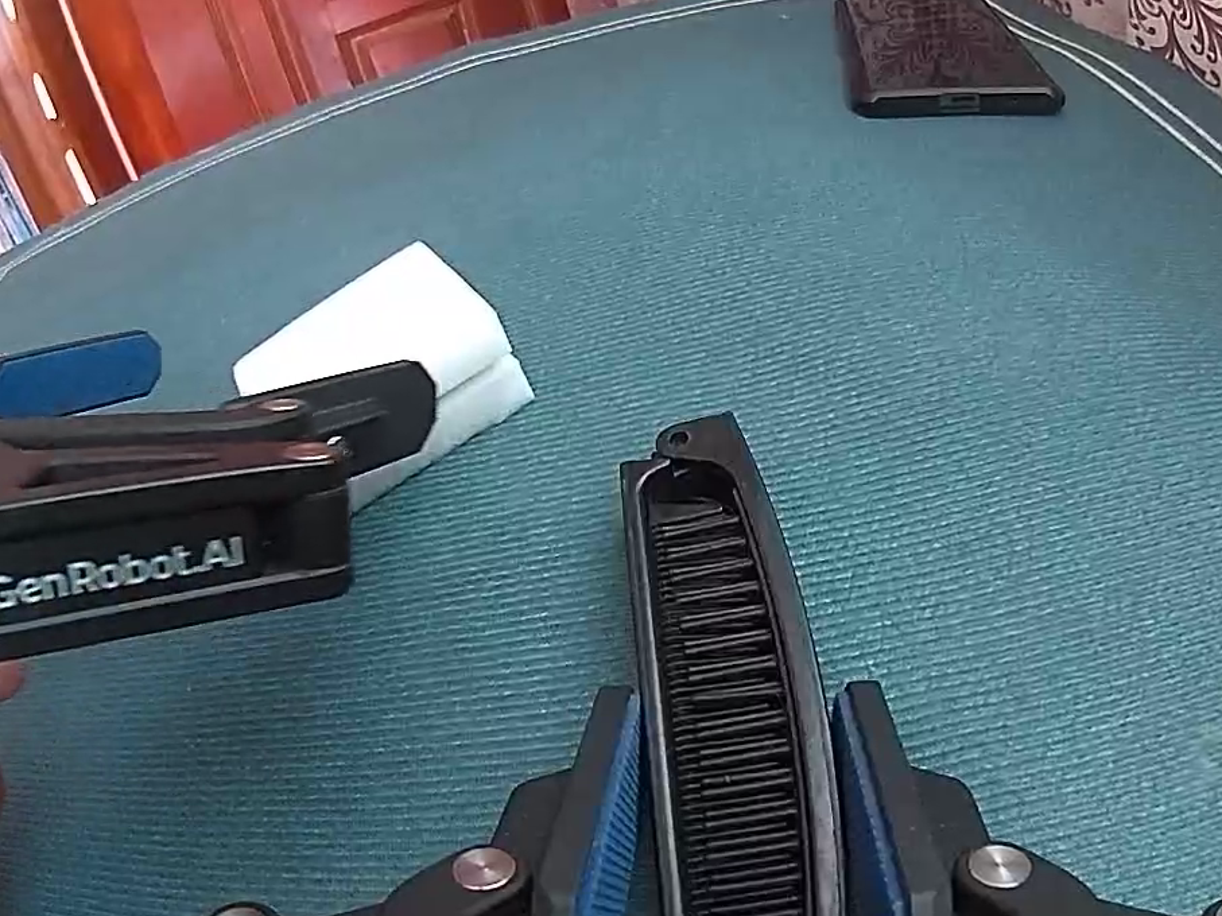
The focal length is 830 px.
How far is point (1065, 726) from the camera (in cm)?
12.0
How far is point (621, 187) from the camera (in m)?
0.26
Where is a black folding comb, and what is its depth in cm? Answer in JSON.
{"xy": [738, 718], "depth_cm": 11.6}
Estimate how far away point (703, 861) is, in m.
0.10
